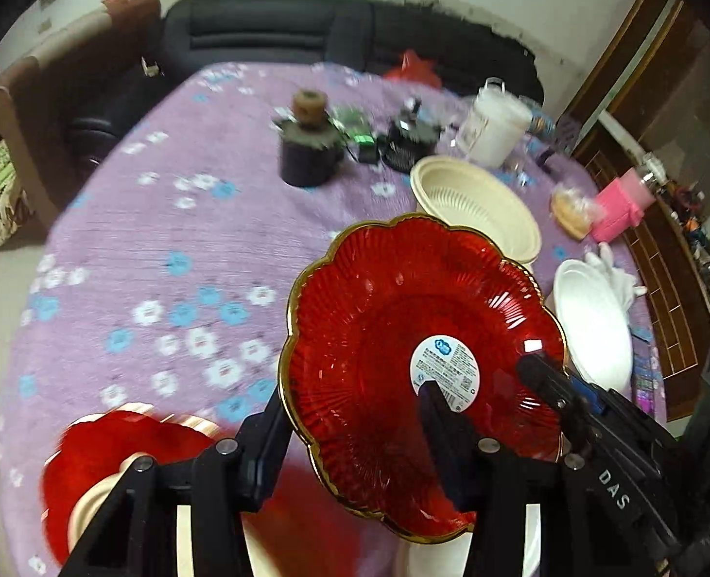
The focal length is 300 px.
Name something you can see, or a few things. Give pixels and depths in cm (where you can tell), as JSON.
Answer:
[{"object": "cream bowl", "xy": [476, 206], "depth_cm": 31.8}, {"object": "black sofa", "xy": [272, 31]}, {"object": "white label", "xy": [444, 366], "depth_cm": 14.8}, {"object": "table", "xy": [141, 254], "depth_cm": 21.3}]

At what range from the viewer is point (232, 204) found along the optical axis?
25.9cm

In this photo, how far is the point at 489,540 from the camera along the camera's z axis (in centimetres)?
4.0

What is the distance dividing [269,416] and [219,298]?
0.150 meters

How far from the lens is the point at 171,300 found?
0.204 m

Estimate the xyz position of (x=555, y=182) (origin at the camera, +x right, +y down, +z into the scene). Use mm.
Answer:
(364, -201, 432)

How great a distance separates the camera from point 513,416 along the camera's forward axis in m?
0.137

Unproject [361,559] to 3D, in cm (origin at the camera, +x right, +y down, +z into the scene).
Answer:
(0.4, 18.5, 14.2)

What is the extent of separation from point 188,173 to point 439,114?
38.9 cm

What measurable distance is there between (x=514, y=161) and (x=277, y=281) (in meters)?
0.422

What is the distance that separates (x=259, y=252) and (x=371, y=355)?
148 mm

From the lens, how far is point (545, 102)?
120.4 centimetres

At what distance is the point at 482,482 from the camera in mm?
63

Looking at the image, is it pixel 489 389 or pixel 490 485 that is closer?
pixel 490 485

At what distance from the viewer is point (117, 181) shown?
239 millimetres

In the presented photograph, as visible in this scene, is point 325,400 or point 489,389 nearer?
point 325,400

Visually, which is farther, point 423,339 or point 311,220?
point 311,220

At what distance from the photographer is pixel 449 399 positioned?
0.459ft
